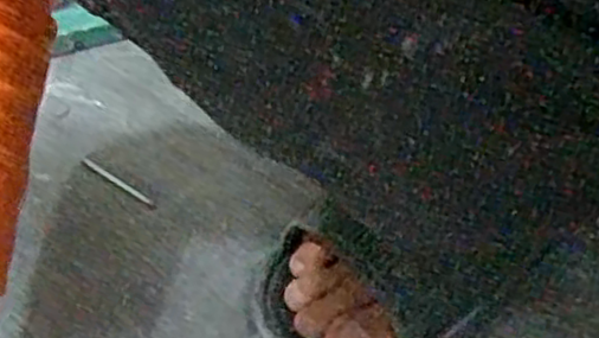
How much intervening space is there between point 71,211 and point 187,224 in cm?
7.9

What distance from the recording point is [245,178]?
0.587 meters

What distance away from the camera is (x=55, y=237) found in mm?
530

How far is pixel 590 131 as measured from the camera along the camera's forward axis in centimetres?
50.9

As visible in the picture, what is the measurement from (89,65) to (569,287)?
1.327 feet

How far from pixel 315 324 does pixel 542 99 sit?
0.600 feet

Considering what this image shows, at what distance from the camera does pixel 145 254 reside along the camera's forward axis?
53.1 centimetres

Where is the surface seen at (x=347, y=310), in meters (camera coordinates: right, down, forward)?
(0.025, 0.076, 0.459)

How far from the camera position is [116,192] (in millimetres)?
573

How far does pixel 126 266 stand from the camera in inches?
20.52

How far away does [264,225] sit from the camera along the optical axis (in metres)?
0.551

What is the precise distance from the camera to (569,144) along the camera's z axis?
20.01 inches

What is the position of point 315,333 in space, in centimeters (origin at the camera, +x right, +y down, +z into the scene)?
(0.8, 8.9, 45.6)

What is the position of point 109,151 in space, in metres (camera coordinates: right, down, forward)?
(-0.140, -0.013, 0.611)

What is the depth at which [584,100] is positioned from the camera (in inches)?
20.07
